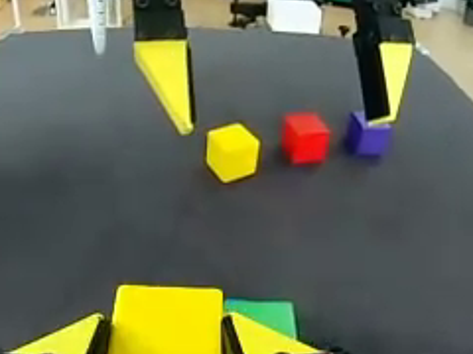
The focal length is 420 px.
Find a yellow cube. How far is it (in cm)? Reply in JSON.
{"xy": [231, 144], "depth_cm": 31.4}
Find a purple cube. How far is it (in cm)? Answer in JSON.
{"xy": [367, 138], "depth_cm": 34.3}
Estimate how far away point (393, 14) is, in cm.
17.1
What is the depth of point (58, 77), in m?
0.47
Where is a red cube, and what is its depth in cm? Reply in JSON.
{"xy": [306, 134], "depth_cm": 32.9}
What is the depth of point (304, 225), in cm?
28.6
